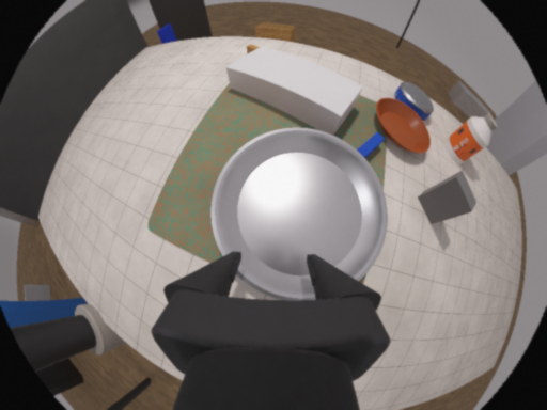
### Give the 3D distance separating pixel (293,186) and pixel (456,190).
204 millimetres.

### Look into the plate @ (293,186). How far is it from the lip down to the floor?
20 millimetres.

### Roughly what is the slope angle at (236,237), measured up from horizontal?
35 degrees.

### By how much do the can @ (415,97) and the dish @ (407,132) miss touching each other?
10 millimetres.

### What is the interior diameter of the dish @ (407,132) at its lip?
107 millimetres.

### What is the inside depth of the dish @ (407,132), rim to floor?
20 millimetres.

